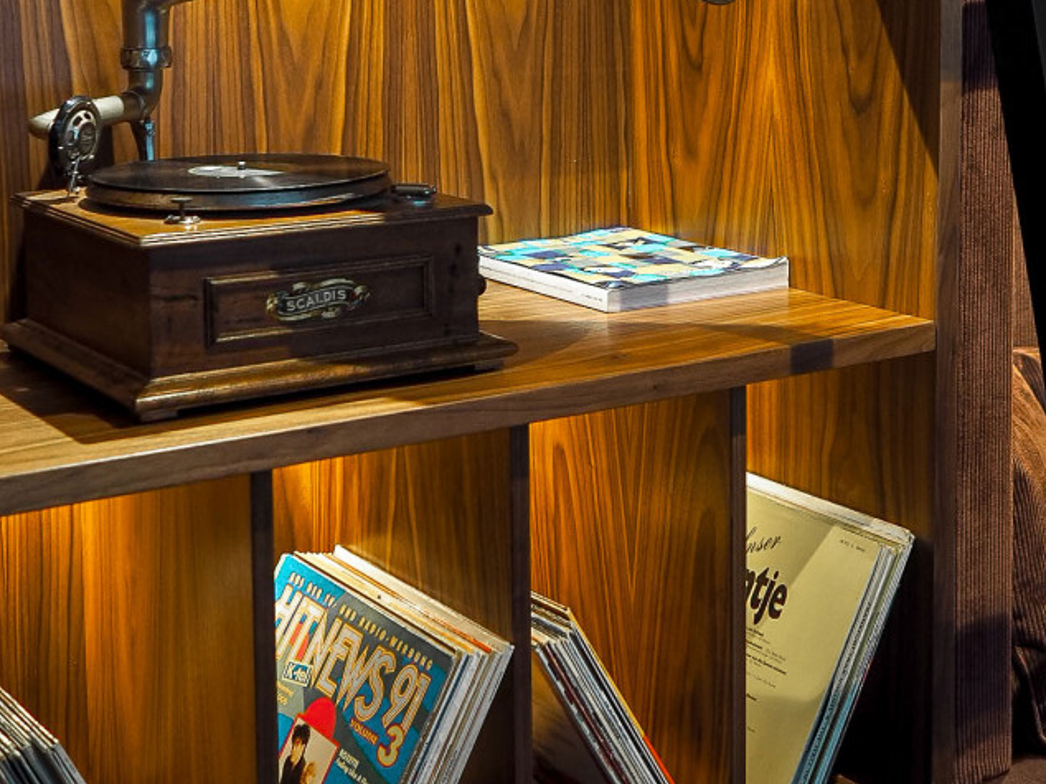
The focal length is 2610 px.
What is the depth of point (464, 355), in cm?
210.9
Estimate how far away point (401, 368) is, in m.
2.083
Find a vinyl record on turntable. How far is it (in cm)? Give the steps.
Pixel: (238, 182)
Opposite edges: (86, 190), (431, 190)
Size in pixels = 431 − 86 = 345 px
Actual size ≈ 27.7 cm
Distance from the camera = focal length × actual size ÷ size in pixels = 2610 × 27.7 ÷ 345 = 209.6 cm
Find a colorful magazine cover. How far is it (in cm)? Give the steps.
Pixel: (627, 268)
Opposite edges: (480, 263), (786, 274)
Size in pixels = √((786 − 480)² + (274 − 263)²) = 306 px
Actual size ≈ 28.5 cm
Distance from the camera = focal length × actual size ÷ size in pixels = 2610 × 28.5 ÷ 306 = 243.1 cm
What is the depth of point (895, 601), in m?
2.366
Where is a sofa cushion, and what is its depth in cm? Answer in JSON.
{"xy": [1040, 585], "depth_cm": 253.1}
